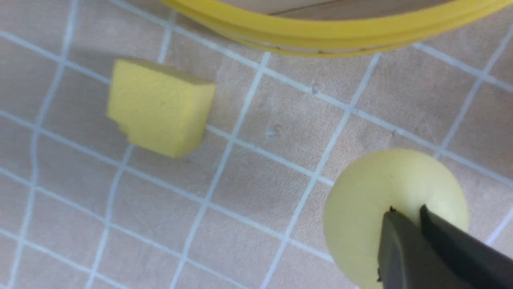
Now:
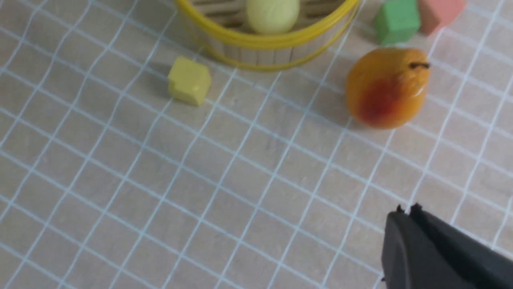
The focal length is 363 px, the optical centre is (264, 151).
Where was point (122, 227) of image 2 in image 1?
out of view
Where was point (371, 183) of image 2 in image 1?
out of view
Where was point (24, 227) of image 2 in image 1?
out of view
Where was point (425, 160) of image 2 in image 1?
out of view
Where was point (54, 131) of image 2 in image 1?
out of view
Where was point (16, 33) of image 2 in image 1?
out of view
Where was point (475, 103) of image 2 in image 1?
out of view
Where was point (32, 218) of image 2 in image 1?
out of view
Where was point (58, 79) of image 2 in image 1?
out of view
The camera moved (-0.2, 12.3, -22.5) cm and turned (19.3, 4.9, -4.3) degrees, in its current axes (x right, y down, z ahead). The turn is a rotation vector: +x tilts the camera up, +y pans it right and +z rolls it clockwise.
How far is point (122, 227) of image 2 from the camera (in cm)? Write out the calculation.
Same point in image 1: out of view, so can't triangulate
Depth ≈ 39.2 cm
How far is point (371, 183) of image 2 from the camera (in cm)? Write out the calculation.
Same point in image 1: out of view, so can't triangulate
Depth ≈ 37.6 cm
